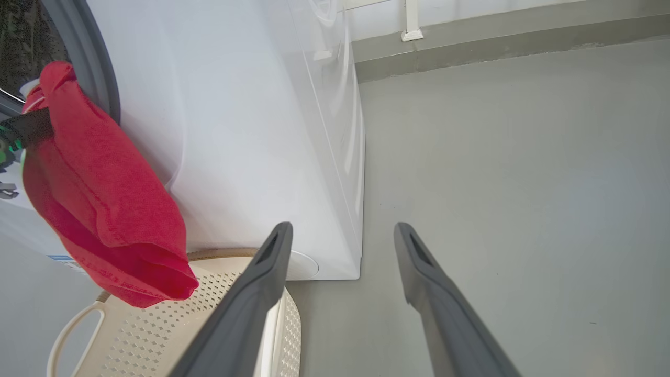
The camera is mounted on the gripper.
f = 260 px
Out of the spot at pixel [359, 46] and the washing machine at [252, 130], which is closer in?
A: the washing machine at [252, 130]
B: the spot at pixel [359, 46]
A: the washing machine at [252, 130]
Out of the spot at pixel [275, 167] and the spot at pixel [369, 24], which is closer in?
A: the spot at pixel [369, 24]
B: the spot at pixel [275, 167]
B: the spot at pixel [275, 167]
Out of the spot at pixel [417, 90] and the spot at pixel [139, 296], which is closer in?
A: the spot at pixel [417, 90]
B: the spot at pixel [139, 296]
B: the spot at pixel [139, 296]
